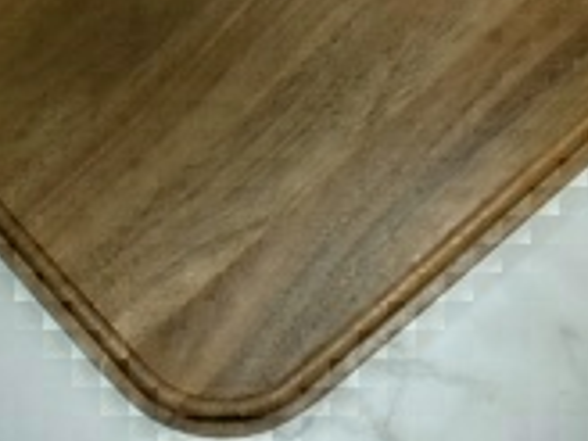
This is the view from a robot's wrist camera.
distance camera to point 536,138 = 456 millimeters
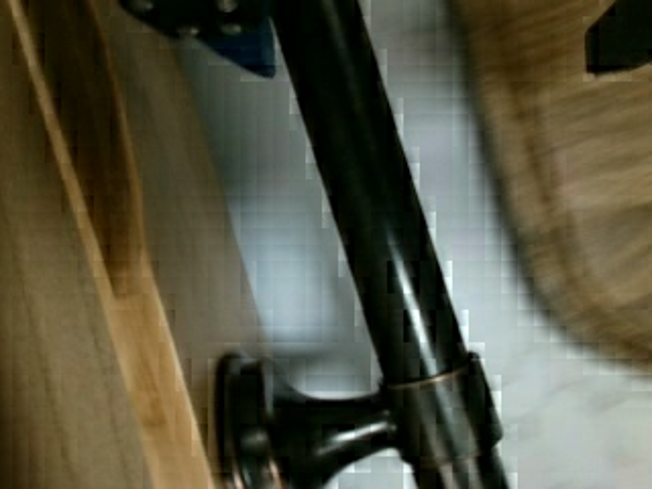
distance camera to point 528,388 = 233 millimeters
